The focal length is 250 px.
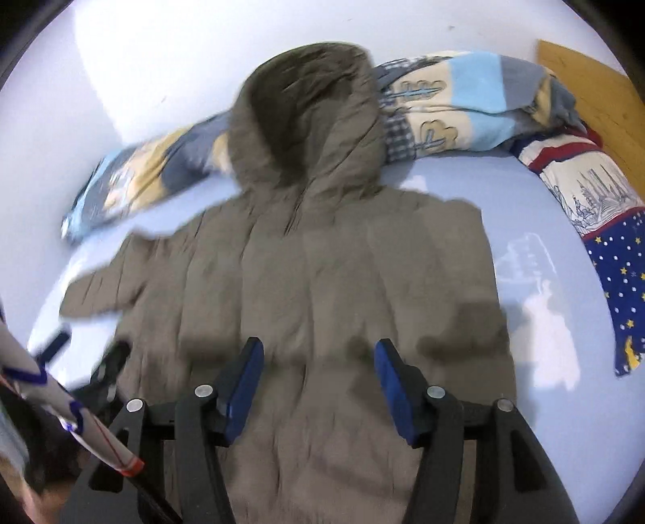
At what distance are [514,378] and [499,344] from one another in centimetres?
3.8

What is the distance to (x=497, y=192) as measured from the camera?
34.3 centimetres

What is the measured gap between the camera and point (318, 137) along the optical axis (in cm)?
38.6

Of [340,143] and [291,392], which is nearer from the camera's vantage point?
[291,392]

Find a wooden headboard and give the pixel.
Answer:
(597, 81)

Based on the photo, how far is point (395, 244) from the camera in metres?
0.255

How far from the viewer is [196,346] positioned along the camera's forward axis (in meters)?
0.214

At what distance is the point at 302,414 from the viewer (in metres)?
0.184

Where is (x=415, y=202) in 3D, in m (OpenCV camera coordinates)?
(0.138, -0.107, 0.323)

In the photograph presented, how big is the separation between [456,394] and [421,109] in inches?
19.13

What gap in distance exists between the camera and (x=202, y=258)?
11.61 inches

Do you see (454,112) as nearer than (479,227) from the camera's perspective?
No

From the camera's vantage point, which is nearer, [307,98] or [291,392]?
[291,392]

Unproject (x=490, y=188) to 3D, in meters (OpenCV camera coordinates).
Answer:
(0.317, -0.165, 0.353)

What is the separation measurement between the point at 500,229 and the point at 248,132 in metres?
0.409

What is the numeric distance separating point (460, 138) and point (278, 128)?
1.139 ft

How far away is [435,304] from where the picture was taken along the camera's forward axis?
0.206 m

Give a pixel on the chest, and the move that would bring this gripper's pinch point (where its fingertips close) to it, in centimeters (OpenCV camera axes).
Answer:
(403,282), offset (8.0, -3.2, 9.7)

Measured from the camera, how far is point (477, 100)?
12.53 inches
